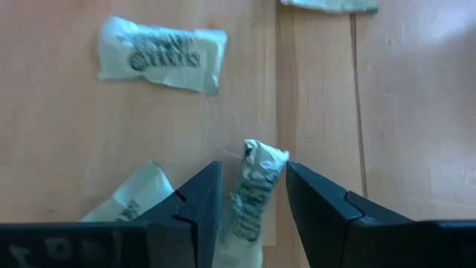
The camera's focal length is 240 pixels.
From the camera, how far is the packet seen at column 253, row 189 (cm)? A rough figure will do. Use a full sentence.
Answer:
From the lens, the packet seen at column 253, row 189 is about 10cm away.
